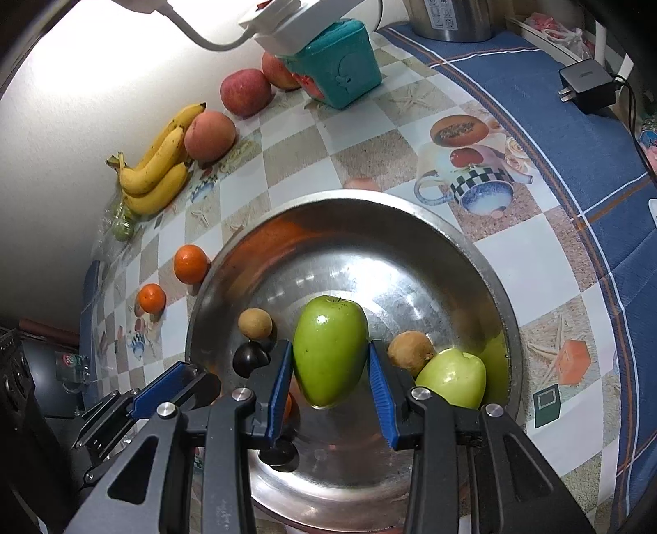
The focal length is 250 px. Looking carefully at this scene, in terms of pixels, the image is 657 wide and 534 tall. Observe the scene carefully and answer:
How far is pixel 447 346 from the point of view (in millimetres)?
137

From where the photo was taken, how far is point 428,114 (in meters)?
0.177

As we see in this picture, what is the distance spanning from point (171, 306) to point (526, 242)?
352 mm

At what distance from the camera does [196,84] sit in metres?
0.277

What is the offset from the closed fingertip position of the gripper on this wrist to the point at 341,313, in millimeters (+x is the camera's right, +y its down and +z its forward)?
(5, -23, -17)

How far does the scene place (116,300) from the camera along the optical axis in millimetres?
356

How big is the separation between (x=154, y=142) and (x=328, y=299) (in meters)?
0.400

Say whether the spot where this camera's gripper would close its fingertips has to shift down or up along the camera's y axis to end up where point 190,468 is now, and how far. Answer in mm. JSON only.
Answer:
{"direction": "down", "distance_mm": 24}

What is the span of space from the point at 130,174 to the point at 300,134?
30.4 centimetres

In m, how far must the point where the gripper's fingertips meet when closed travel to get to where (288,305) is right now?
0.072

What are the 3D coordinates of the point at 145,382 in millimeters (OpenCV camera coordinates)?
(-254, 139, 265)

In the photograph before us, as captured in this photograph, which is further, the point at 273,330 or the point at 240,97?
the point at 240,97

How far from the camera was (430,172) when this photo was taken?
0.165 metres

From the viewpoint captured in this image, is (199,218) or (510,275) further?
(199,218)

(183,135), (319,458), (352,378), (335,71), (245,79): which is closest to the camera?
(352,378)

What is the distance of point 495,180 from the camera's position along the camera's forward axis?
0.467ft

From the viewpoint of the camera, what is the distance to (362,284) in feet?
0.558

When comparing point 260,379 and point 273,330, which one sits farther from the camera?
point 273,330

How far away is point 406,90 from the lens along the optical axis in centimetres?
19.4

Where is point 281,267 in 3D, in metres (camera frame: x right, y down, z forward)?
(-0.036, -0.012, 0.197)

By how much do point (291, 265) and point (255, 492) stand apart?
184 millimetres

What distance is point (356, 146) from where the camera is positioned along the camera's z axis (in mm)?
200

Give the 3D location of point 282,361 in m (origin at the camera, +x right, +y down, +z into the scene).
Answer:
(-0.019, 0.033, 0.102)

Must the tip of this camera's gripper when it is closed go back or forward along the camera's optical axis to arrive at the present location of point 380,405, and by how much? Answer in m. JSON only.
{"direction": "back", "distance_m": 0.045}

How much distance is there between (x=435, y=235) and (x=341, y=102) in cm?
18.8

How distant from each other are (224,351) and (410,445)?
0.583 ft

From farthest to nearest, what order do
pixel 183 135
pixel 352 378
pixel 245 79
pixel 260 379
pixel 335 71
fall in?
pixel 183 135 → pixel 245 79 → pixel 335 71 → pixel 352 378 → pixel 260 379
